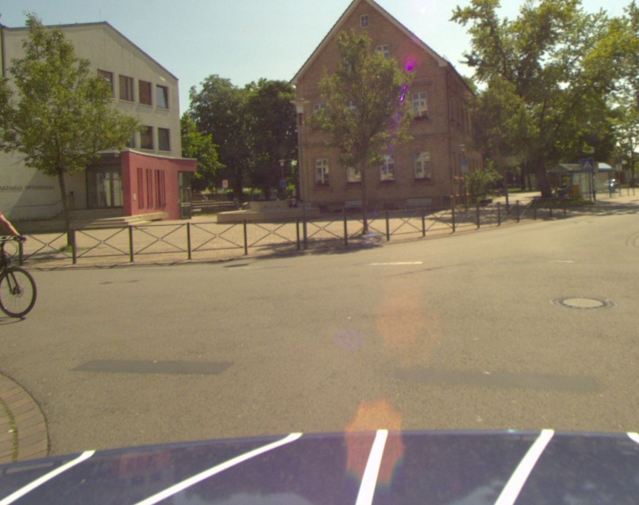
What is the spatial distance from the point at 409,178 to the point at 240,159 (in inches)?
952

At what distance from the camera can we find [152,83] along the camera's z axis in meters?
37.1

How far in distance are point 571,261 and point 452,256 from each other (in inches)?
112

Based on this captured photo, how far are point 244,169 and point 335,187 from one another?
70.4ft

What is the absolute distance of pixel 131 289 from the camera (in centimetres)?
1052

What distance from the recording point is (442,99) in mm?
30959

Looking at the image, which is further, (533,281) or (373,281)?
(373,281)

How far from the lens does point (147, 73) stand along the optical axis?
36.5 meters

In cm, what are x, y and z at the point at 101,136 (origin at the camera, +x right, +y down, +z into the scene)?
(-690, -384, 1664)

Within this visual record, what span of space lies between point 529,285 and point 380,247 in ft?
28.8

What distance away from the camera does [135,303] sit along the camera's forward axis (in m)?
8.91

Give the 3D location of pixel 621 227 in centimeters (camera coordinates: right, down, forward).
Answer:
(1074, -81, 1604)

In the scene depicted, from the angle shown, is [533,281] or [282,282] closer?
[533,281]

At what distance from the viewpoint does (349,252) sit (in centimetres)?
1508

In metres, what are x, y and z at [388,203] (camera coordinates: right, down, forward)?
(5.08, -3.46, 33.80)

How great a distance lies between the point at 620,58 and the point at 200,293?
35.7m

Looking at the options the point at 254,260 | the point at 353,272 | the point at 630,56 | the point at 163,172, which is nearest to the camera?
the point at 353,272

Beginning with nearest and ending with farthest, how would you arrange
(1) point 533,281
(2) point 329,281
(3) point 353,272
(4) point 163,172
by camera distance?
(1) point 533,281
(2) point 329,281
(3) point 353,272
(4) point 163,172

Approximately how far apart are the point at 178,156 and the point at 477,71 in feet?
78.8

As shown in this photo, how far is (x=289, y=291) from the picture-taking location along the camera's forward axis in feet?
28.7

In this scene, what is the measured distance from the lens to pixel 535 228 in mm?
17896

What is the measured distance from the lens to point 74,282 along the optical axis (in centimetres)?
1224

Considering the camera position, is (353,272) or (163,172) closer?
(353,272)
